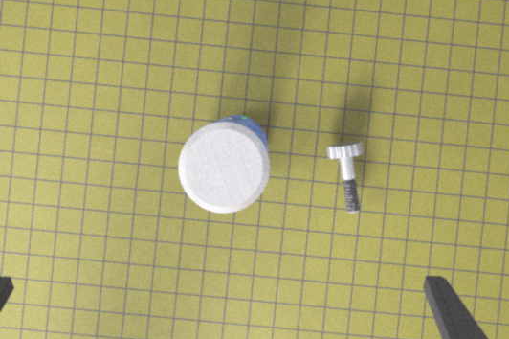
How much distance separates the camera from the bolt (centimeters)? Return JSON.
=> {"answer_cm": 38.4}
distance left right from fingers to the bolt (centimeters)? Return JSON. Positive means right.
=> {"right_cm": 8.0}
How much does the wrist need to advance for the fingertips to be even with the spot at (460,153) (centimeters)? Return JSON.
=> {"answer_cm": 25.5}
lateral offset of the spot at (472,102) from the gripper fingers (centimeters)? Return JSON. Use signs: + is right.
=> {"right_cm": 19.1}
